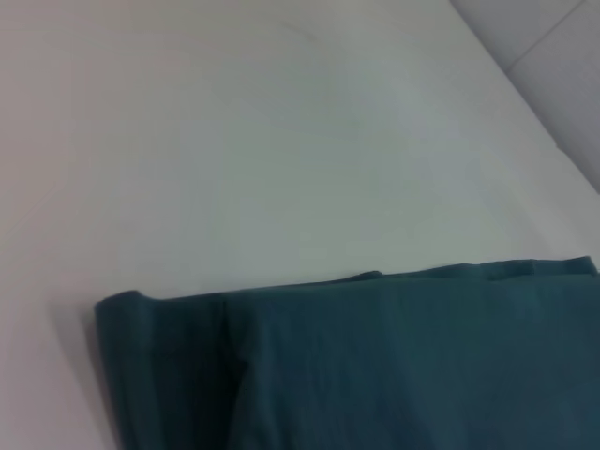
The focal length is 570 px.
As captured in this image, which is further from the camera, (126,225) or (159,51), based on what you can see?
(159,51)

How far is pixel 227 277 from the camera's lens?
0.25 meters

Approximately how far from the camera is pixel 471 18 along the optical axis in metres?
1.07

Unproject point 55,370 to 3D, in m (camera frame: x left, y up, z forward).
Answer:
(0.075, -0.045, 0.181)

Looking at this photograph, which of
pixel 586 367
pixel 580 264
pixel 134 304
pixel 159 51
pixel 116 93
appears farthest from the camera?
pixel 580 264

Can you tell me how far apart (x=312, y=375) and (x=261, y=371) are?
0.081 feet

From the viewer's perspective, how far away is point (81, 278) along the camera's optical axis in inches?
8.16

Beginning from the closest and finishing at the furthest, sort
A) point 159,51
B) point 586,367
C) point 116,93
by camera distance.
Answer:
1. point 116,93
2. point 159,51
3. point 586,367

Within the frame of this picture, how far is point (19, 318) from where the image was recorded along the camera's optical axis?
0.605ft

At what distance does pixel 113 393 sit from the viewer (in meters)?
0.19

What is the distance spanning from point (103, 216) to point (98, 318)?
4.9 cm

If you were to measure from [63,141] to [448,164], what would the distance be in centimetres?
37.9

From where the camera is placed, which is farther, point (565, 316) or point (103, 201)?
point (565, 316)

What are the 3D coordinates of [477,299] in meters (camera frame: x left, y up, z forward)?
(-0.114, -0.044, 0.355)

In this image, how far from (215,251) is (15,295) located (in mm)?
91

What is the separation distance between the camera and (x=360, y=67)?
0.55 metres

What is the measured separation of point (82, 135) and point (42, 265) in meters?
0.07

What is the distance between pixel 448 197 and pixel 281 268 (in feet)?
0.81

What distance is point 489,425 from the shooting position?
0.946 ft

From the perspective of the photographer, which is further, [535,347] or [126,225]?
[535,347]

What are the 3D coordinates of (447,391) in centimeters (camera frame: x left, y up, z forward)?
(-7.5, -7.9, 27.9)

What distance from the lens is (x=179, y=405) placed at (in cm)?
19.6

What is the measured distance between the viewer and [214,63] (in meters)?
0.37
